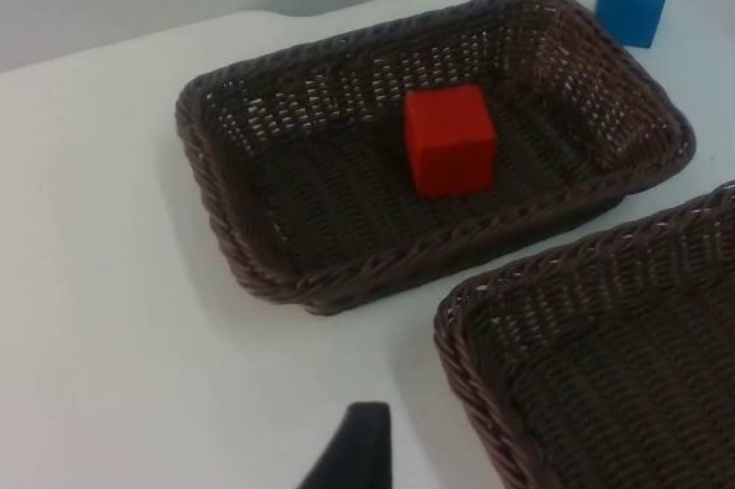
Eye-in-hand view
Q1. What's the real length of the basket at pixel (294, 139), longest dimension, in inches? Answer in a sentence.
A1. Based on the photo, the length of the basket at pixel (294, 139) is estimated at 11.5 in.

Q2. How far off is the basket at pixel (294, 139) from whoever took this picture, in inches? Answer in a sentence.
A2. The basket at pixel (294, 139) has a depth from the camera of 21.8 in.

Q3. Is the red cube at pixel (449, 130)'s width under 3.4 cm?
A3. No

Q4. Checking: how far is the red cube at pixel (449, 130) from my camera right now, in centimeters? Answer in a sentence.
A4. In camera coordinates, the red cube at pixel (449, 130) has a depth of 48.8 cm.

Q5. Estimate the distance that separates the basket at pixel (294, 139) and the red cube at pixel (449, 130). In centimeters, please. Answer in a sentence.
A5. The distance of the basket at pixel (294, 139) from the red cube at pixel (449, 130) is about 12.4 cm.

